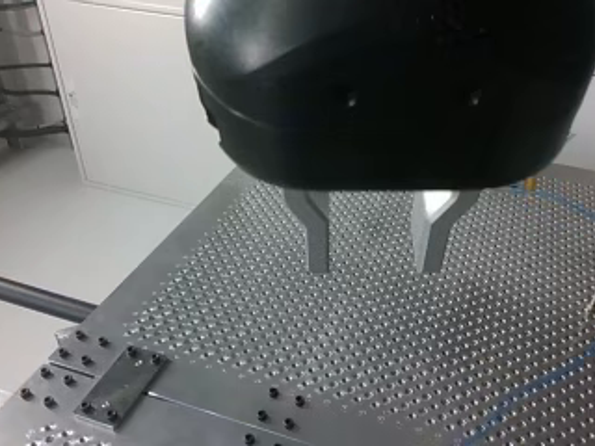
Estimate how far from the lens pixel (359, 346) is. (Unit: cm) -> 66.2 cm.
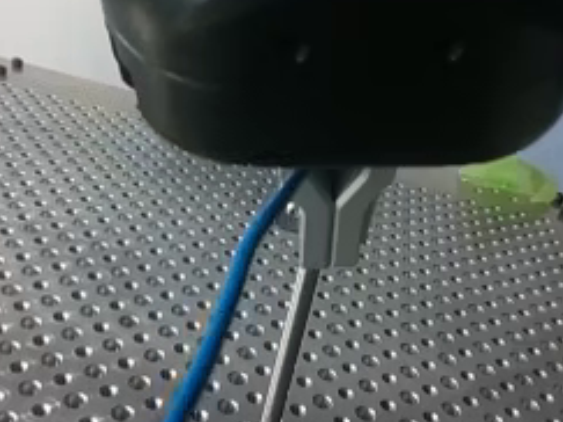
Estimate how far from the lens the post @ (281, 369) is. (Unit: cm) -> 25.9 cm.
